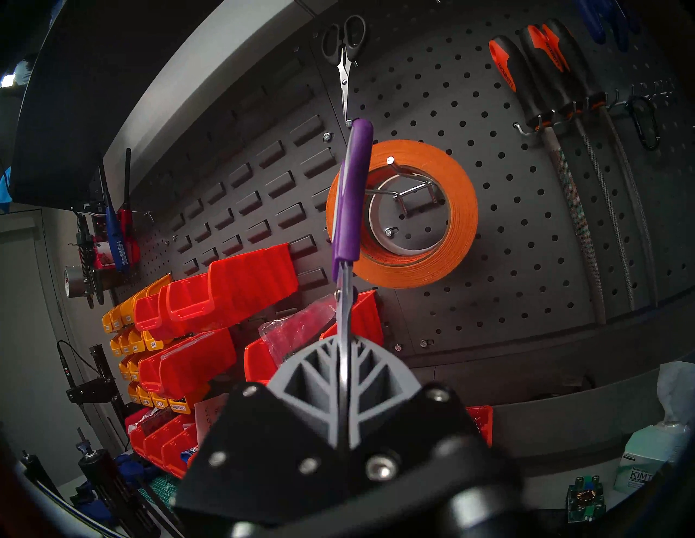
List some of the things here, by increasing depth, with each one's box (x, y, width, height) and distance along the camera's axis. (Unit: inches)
- orange tape roll: [326, 140, 152, 148]; 8.3 in
- file with black-orange handle: [489, 35, 64, 95]; 8.5 in
- black handled scissors: [321, 15, 46, 108]; 10.5 in
- red plastic bin: [466, 406, 27, 41]; 10.9 in
- pink plastic bag: [258, 294, 78, 73]; 11.3 in
- red plastic bin: [166, 244, 132, 88]; 11.5 in
- red plastic bin: [320, 290, 64, 56]; 12.2 in
- red plastic bin: [134, 285, 58, 55]; 15.4 in
- red plastic bin: [139, 328, 97, 71]; 15.6 in
- red plastic bin: [162, 424, 36, 55]; 16.3 in
- red plastic bin: [144, 415, 50, 55]; 18.1 in
- yellow plastic bin: [168, 383, 42, 31]; 20.2 in
- yellow plastic bin: [128, 328, 18, 25]; 22.4 in
- yellow plastic bin: [150, 392, 19, 17]; 22.8 in
- yellow plastic bin: [137, 384, 17, 23]; 24.7 in
- yellow plastic bin: [128, 382, 13, 22]; 27.5 in

